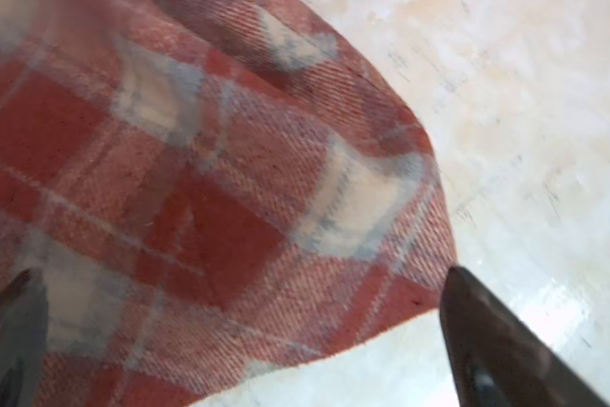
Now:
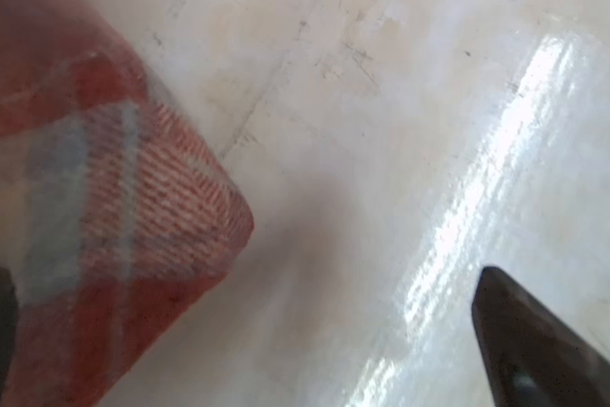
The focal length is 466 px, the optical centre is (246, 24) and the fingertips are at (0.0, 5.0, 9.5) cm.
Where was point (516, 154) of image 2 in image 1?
out of view
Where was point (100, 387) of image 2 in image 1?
[348, 343]
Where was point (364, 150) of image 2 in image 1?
[543, 261]
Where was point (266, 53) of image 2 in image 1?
[491, 165]
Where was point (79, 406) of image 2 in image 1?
[329, 349]
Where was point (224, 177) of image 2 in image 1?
[452, 232]
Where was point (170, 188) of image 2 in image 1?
[440, 222]
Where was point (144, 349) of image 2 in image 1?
[384, 330]
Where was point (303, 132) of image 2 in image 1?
[504, 228]
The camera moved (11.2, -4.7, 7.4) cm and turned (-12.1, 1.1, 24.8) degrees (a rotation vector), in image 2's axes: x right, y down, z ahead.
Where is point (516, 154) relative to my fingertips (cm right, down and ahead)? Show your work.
Match in image 1: out of view, so can't triangulate
Depth by eye ≈ 14.6 cm
Right of the camera ≈ 8.5 cm
Down from the camera ≈ 3.8 cm
Offset = (right, down, depth) - fingertips = (8.5, 3.8, 14.6) - (0.0, 5.0, 9.5) = (8.5, -1.2, 5.1) cm
Between the fingers? no
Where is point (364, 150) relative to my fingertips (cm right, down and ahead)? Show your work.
Match in image 1: (543, 261)
Lens distortion: small
Corrected for the turn = (543, 261) rotated by (12.1, -1.1, -24.8) degrees = (563, 18)
Parallax in x = 563 - 364 = 199 px
Pixels from centre = 563 - 246 = 317 px
Depth = (focal length × move right - pixels from centre × move ahead) / parallax = (466 × 11.2 - 317 × 7.4) / 199 = (5219.2 - 2345.8) / 199 = 2873.4 / 199 = 14.4 cm
Right of the camera ≈ 3.7 cm
Down from the camera ≈ 3.6 cm
Offset = (right, down, depth) - fingertips = (3.7, 3.6, 14.4) - (0.0, 5.0, 9.5) = (3.7, -1.4, 4.9) cm
Between the fingers? no
